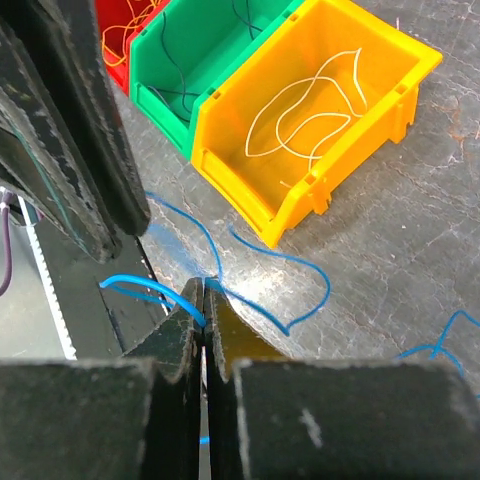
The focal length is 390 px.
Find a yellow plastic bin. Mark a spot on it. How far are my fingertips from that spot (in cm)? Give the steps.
Where the fingertips would meet: pixel (202, 288), depth ≈ 14.9 cm
Yellow plastic bin: pixel (271, 184), depth ≈ 36.9 cm
Ahead = object depth - fingertip depth = 36.9 - 14.9 = 22.0 cm
Right of the fingertips ≈ 6.2 cm
Down from the fingertips ≈ -7.1 cm
Distance = √(ahead² + right² + down²) = √(22.0² + 6.2² + (-7.1)²) = 23.9 cm
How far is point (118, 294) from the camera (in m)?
0.41
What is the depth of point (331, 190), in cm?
34.1
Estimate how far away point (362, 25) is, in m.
0.29
